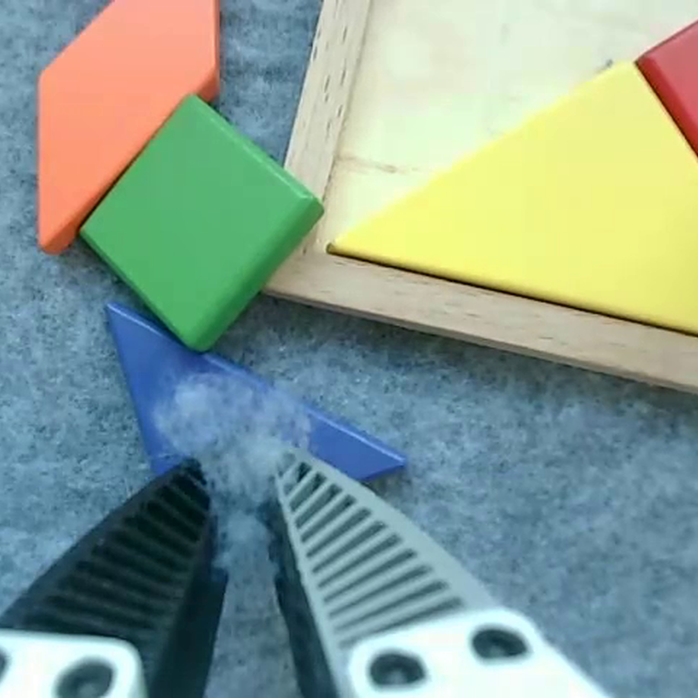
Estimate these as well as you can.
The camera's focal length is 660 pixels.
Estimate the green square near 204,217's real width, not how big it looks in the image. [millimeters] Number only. 35
